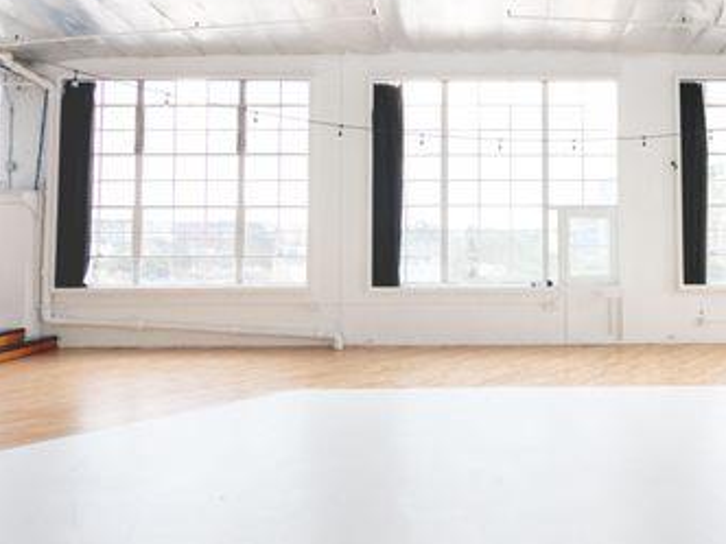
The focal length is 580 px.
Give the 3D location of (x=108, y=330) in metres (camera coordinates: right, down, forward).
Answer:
(-3.08, 0.70, 8.20)

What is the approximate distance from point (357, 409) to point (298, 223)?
155 inches

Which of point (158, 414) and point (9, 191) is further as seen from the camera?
point (9, 191)

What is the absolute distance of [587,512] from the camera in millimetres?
2370

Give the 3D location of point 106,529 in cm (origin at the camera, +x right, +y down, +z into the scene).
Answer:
(-96, 99, 260)

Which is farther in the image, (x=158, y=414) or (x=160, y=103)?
(x=160, y=103)

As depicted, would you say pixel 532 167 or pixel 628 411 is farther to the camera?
pixel 532 167

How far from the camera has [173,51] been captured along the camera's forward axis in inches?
308

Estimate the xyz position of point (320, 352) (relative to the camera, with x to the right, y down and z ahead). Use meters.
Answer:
(-0.43, 0.93, 7.23)

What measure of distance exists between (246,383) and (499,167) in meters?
4.15

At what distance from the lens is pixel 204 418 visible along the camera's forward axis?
172 inches

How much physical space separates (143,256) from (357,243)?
281 cm

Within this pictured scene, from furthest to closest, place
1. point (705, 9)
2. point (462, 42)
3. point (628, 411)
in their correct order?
point (462, 42)
point (705, 9)
point (628, 411)

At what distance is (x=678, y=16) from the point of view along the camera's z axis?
5578 millimetres

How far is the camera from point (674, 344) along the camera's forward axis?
6851 mm

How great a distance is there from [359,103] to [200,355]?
3629 millimetres

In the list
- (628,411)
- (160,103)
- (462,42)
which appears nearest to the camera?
(628,411)

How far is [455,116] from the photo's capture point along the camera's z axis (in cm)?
757

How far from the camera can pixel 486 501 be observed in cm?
257

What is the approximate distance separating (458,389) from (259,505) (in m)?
2.52

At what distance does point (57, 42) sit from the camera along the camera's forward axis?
7521mm

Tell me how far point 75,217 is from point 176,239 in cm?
124

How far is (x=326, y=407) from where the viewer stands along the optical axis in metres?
4.53
